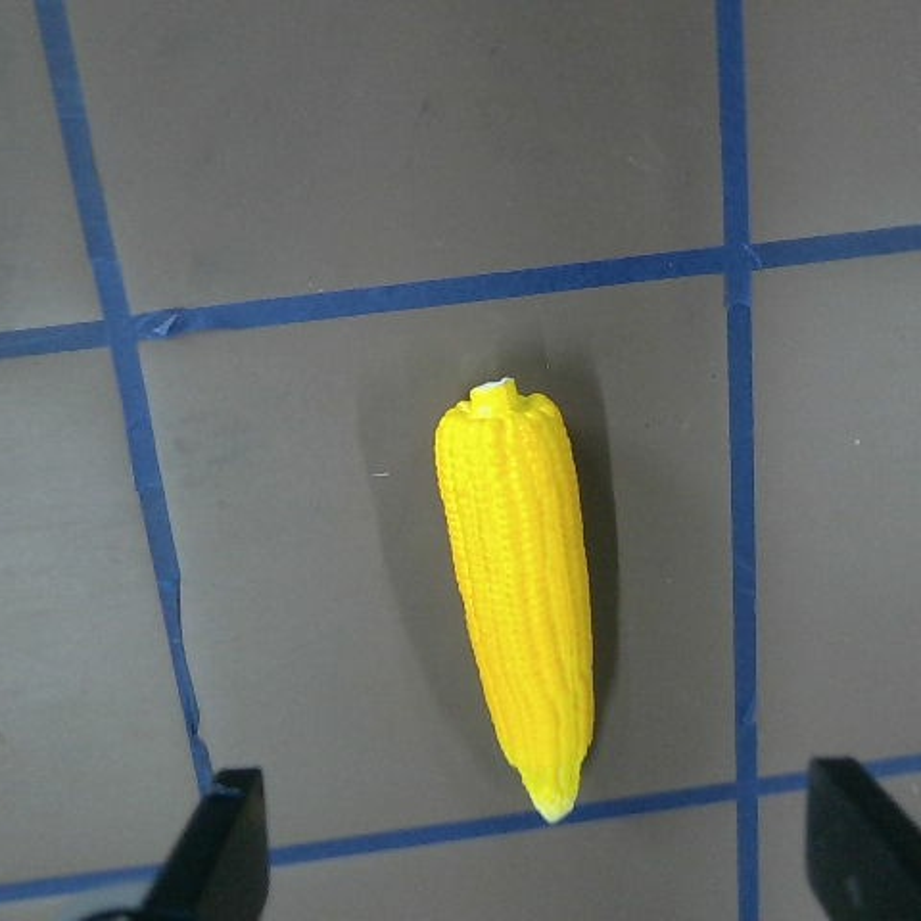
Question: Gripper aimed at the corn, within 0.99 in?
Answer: Yes

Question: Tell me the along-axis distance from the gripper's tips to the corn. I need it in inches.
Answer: 6.6

